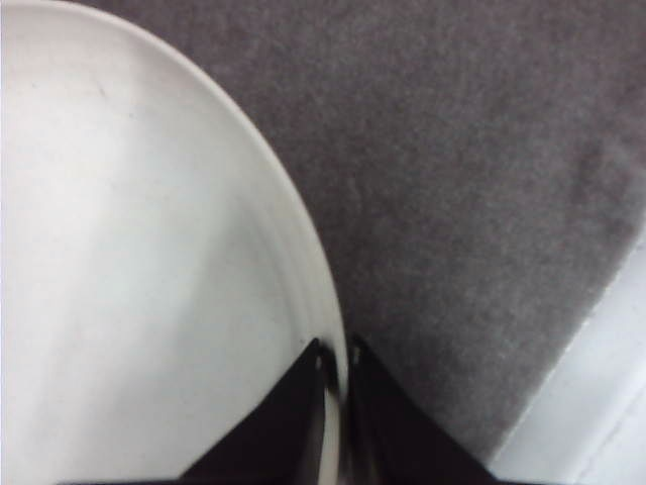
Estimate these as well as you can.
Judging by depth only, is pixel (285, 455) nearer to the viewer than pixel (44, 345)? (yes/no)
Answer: yes
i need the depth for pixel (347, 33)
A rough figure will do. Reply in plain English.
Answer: Pixel (347, 33) sits about 0.12 metres away.
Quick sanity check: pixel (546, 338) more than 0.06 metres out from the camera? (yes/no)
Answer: yes
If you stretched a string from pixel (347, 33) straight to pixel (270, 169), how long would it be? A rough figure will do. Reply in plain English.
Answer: About 0.04 metres, straight-line.
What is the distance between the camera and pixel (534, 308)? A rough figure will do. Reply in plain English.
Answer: The depth is 0.11 metres.
